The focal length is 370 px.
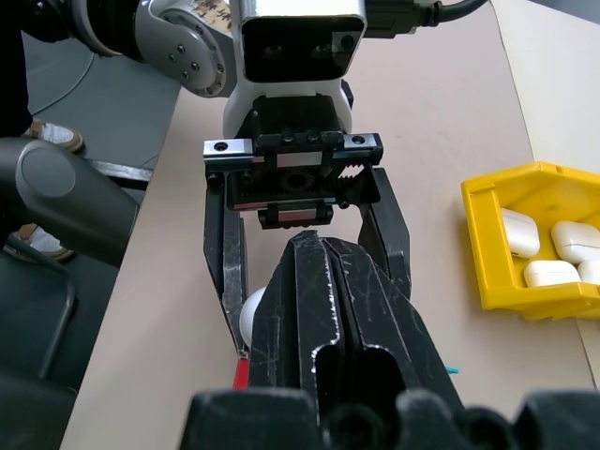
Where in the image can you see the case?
(250,315)

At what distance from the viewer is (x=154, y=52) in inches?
9.08

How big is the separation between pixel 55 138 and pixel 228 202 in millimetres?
1217

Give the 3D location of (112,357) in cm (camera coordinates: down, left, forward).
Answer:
(8.5, 11.6, 23.3)

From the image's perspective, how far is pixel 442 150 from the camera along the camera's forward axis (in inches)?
14.96

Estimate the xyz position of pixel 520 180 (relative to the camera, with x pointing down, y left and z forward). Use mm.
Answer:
(-36, -187, 304)

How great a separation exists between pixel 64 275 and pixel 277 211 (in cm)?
99.6

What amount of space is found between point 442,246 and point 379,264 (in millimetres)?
201

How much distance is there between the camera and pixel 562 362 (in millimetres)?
300

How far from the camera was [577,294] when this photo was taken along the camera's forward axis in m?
0.251

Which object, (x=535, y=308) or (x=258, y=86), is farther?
(x=535, y=308)

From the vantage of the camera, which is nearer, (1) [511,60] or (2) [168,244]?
(2) [168,244]

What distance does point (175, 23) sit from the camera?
21.3cm

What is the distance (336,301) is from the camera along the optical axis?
66 mm

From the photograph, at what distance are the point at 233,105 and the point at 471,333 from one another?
10.03 inches

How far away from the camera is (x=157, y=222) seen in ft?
0.917

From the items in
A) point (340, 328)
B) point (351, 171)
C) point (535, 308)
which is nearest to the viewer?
point (340, 328)

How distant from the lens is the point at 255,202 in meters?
0.158
